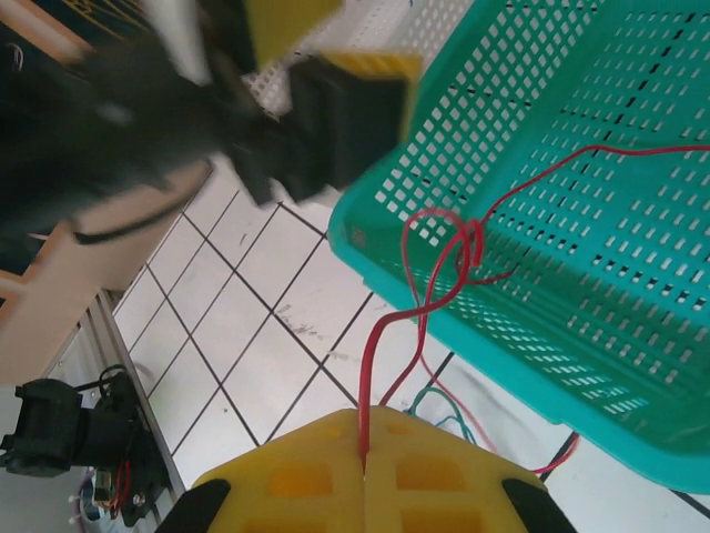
Farther one, pixel (477, 160) or pixel (66, 37)?
Answer:
Out of pixel (477, 160) and pixel (66, 37), the one further from the camera is pixel (66, 37).
In this picture, how far from the camera is pixel (442, 280)?
Answer:
The range from the camera to pixel (442, 280) is 33.4 cm.
Check which of pixel (109, 253) and pixel (105, 102) is farther from the camera.
Answer:
Measured from the camera, the farther of pixel (109, 253) and pixel (105, 102) is pixel (109, 253).
Which one is farther, camera-wise: pixel (262, 368) or pixel (277, 32)?
Answer:
Of the pair pixel (262, 368) and pixel (277, 32), the one farther out is pixel (262, 368).
